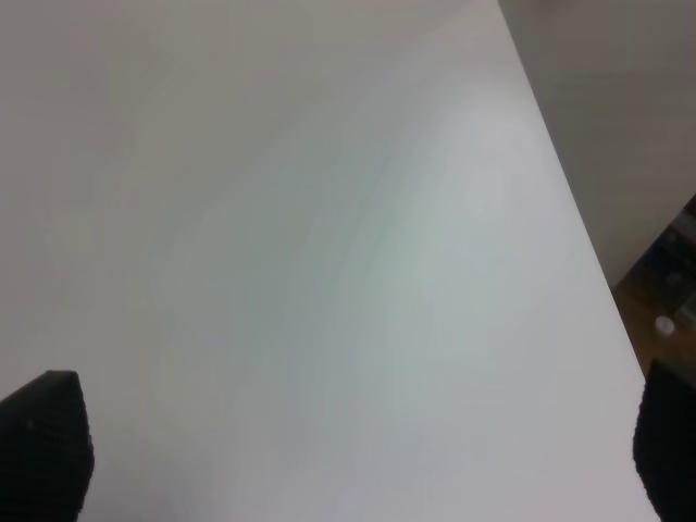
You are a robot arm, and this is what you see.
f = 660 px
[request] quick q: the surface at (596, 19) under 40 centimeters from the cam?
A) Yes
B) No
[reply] B)
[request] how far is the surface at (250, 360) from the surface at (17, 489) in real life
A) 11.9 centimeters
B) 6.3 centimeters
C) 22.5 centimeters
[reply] C)
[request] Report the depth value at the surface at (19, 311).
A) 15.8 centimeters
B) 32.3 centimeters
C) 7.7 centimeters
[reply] B)
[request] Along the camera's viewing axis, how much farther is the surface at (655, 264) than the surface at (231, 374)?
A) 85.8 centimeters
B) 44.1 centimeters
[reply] A)
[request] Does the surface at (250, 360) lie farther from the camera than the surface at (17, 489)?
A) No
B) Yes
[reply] B)
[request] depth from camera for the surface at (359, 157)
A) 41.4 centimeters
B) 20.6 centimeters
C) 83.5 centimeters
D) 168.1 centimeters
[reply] A)
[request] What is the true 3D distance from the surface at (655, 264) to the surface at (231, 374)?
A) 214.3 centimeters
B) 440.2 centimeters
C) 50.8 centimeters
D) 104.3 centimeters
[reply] D)
